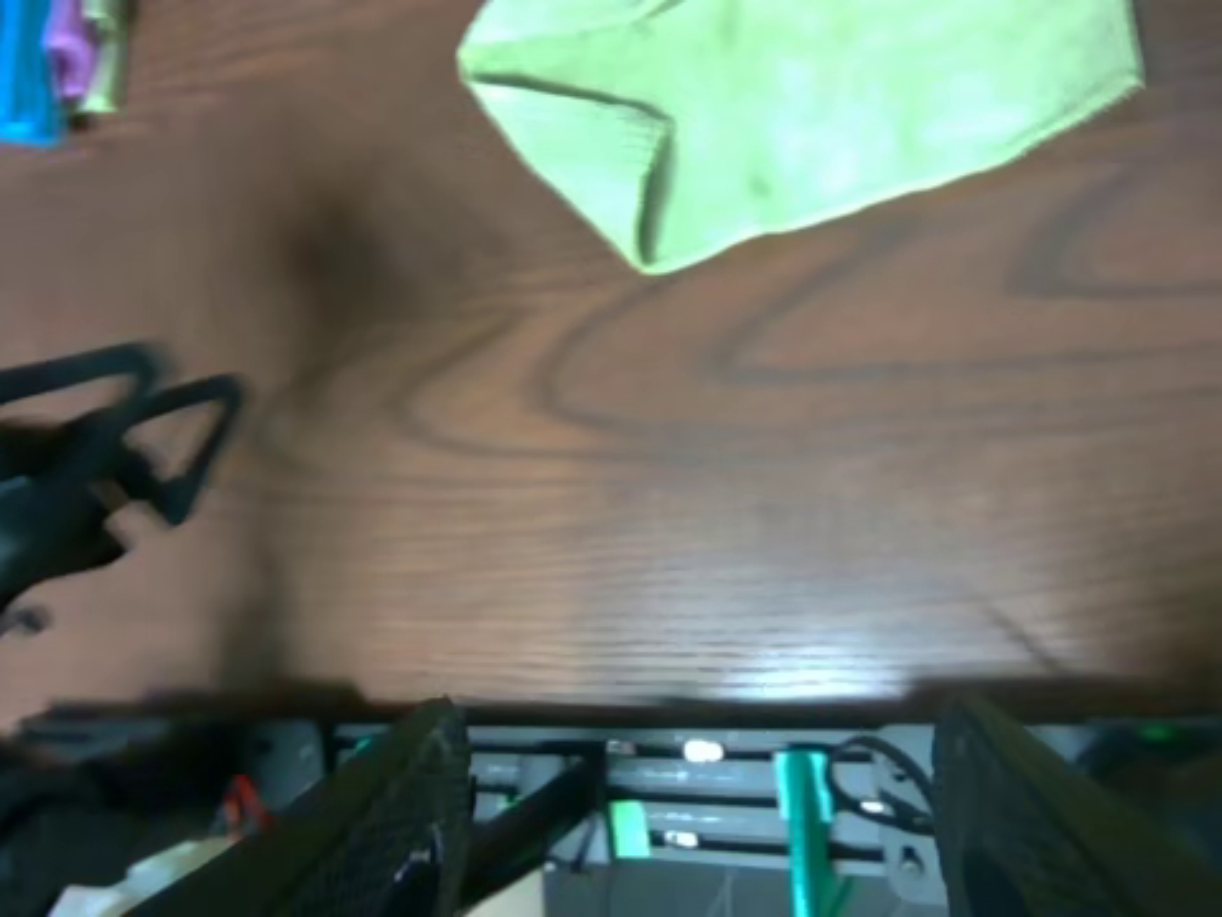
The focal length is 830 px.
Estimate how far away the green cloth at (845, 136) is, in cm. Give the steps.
True span ≈ 24.6 cm
Edge pixels: (505, 136), (1047, 136)
Span in pixels = 1047 - 505 = 542 px
Depth = focal length · true span / span in pixels = 830 · 24.6 / 542 = 37.7 cm
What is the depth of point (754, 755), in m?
0.362
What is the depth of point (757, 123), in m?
0.374
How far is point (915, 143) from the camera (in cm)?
34.6
